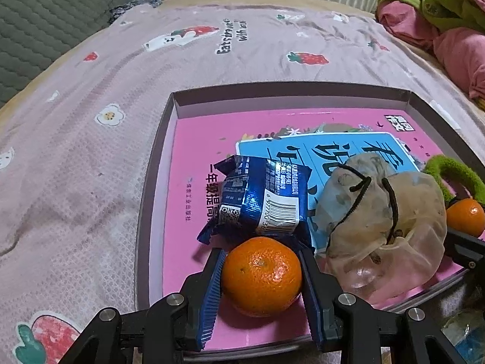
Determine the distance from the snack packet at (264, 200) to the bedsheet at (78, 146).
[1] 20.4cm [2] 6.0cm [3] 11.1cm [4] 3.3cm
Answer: [1]
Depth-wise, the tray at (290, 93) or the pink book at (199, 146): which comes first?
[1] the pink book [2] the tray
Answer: [1]
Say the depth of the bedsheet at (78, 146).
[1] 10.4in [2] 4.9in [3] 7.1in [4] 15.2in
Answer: [3]
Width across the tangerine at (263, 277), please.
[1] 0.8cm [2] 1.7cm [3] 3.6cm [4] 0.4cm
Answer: [3]
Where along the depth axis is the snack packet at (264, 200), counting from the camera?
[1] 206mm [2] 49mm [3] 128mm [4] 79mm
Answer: [3]
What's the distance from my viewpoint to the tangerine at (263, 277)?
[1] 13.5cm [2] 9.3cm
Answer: [2]
